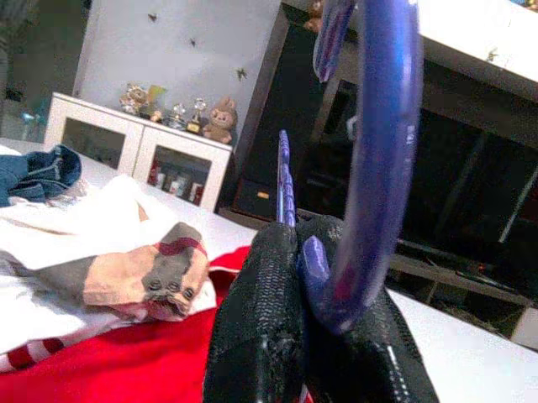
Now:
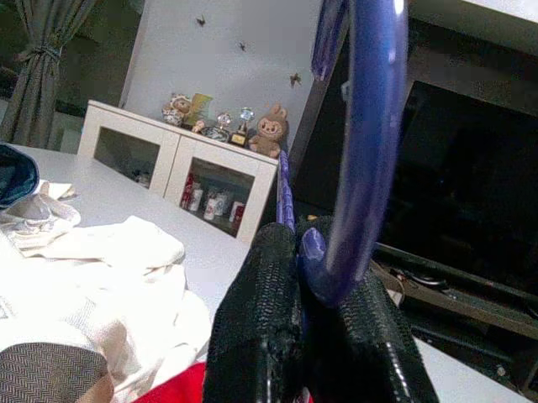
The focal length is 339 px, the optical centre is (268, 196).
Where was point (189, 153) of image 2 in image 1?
[153, 141]
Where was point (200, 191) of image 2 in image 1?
[162, 175]
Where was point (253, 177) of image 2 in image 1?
[210, 161]
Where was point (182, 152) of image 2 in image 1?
[146, 140]
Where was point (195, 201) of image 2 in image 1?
[159, 184]
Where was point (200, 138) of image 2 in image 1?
[162, 128]
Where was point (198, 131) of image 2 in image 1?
[157, 121]
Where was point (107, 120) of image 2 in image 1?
[72, 111]
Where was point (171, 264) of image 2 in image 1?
[172, 224]
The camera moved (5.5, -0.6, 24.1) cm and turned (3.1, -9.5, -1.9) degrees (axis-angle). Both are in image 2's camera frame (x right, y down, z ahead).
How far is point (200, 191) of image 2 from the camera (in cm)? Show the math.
In image 1: (162, 175)
Lens distortion: small
Without the rotation = (162, 175) rotated by (-3.1, 9.5, 1.9) degrees = (222, 191)
Parallax in x = 222 - 200 = 22 px
Pixels from centre = 222 - 268 = -46 px
Depth = (focal length · move right - pixels from centre · move ahead) / parallax = (339 · 5.5 - (-46) · 24.1) / 22 = (1864.5 - (-1108.6)) / 22 = 2973.1 / 22 = 135.1 cm
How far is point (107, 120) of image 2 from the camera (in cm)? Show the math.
In image 1: (72, 111)
Lens distortion: small
Without the rotation = (72, 111) rotated by (-3.1, 9.5, 1.9) degrees = (145, 131)
Parallax in x = 145 - 107 = 38 px
Pixels from centre = 145 - 268 = -123 px
Depth = (focal length · move right - pixels from centre · move ahead) / parallax = (339 · 5.5 - (-123) · 24.1) / 38 = (1864.5 - (-2964.3)) / 38 = 4828.8 / 38 = 127.1 cm
